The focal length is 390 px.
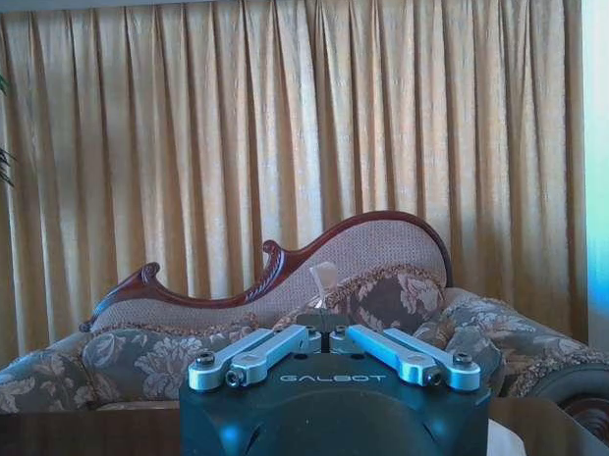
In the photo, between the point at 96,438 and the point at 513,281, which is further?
the point at 513,281

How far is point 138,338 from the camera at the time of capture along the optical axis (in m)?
1.492

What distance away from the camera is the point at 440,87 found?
7.409 ft

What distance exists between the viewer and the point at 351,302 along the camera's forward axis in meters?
1.468

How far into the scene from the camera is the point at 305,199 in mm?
2227

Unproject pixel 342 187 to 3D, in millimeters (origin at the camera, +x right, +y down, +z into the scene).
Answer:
(223, -238, 2281)

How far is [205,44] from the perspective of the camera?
88.06 inches

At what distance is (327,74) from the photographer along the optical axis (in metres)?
2.257

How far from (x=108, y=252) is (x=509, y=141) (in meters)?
2.491

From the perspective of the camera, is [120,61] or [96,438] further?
[120,61]

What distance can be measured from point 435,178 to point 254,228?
43.68 inches

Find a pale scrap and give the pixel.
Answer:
(323, 278)

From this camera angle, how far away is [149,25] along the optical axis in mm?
2231

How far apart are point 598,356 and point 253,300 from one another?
1244mm

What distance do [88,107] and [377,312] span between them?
6.678 ft

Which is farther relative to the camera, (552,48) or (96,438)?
(552,48)

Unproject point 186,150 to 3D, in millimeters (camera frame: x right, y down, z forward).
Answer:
(-699, -458, 2262)

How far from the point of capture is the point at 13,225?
2.270 m
